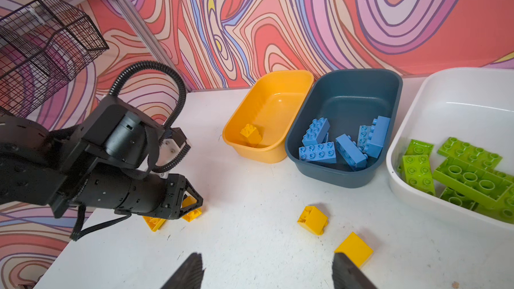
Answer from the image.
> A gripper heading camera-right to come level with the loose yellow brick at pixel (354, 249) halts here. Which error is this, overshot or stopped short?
Stopped short.
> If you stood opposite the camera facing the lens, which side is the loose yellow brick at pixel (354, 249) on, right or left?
Left.
